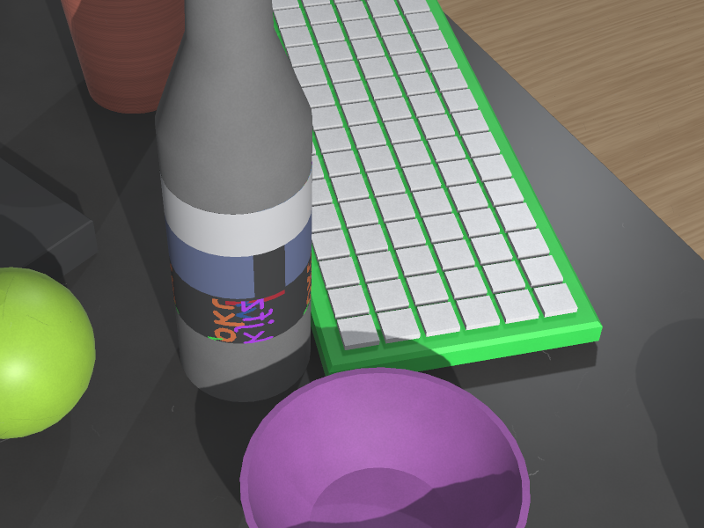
Is distance camera to the keyboard seen at (419, 199) smaller than 100 cm? Write 1 for yes and 0 for no.
=> 1
Of point (339, 121) and point (184, 355), is the latter farther from the camera? Write 1 for yes and 0 for no.
=> 0
quick q: point (561, 180) farther from cam than point (259, 480)? Write 1 for yes and 0 for no.
=> 1
Okay, point (647, 129) versus point (355, 506): which one's closer to the camera? Reply in plain English.
=> Between point (647, 129) and point (355, 506), the lens is nearest to point (355, 506).
Please give distance of point (259, 480) from the keyboard seen at (419, 199). Reply in plain English.
=> The real-world distance between point (259, 480) and the keyboard seen at (419, 199) is approximately 19.2 cm.
